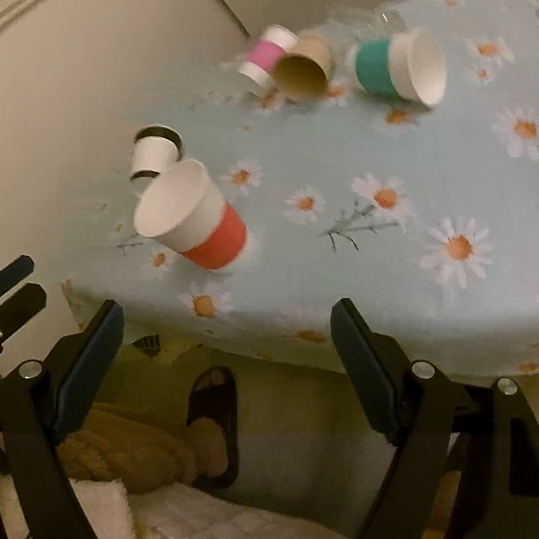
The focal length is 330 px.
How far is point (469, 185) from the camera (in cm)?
19.6
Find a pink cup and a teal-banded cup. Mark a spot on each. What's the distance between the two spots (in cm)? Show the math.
Pink cup: at (182, 210), depth ≈ 24.7 cm
Teal-banded cup: at (404, 65), depth ≈ 22.8 cm
Offset in the image plane ≈ 22.5 cm
Depth offset = 24.7 − 22.8 = 1.9 cm
Distance = √(offset in the image plane² + depth offset²) = √(22.5² + 1.9²) = 22.6 cm
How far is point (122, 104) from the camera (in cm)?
99.0
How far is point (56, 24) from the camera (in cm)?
78.7
